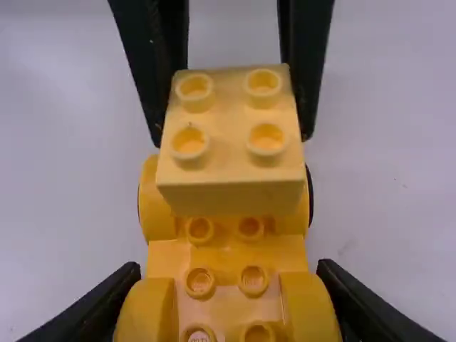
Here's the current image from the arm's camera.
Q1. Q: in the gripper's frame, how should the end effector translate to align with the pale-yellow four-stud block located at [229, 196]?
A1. Correction is 0.0 cm left and 4.0 cm up.

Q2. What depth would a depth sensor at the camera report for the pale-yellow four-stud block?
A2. Looks like 6.5 cm.

